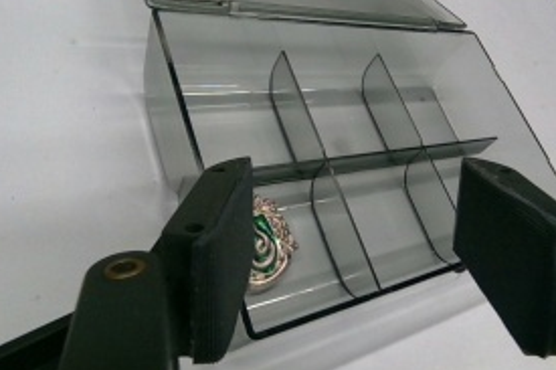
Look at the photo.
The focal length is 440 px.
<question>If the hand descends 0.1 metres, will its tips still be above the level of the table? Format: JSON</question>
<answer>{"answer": false}</answer>
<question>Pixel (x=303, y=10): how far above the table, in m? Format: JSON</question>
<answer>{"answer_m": 0.044}</answer>
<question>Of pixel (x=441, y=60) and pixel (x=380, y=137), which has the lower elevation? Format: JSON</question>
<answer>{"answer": "pixel (x=380, y=137)"}</answer>
